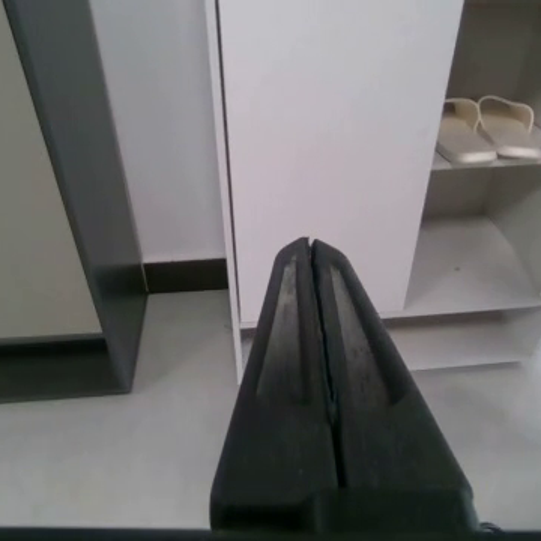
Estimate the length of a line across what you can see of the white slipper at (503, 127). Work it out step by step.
Actual span ≈ 6.6 cm
Edges: (480, 127), (532, 127)
Span in the image = 532 - 480 = 52 px
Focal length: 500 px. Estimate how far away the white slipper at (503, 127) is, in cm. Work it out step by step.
Depth = focal length × actual span / span in the image = 500 × 6.6 / 52 = 63.5 cm
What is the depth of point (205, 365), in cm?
74.1
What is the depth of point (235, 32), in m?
0.417
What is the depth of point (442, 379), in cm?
71.8
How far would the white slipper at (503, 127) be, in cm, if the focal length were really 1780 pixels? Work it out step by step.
Depth = focal length × actual span / span in the image = 1780 × 6.6 / 52 = 225.9 cm
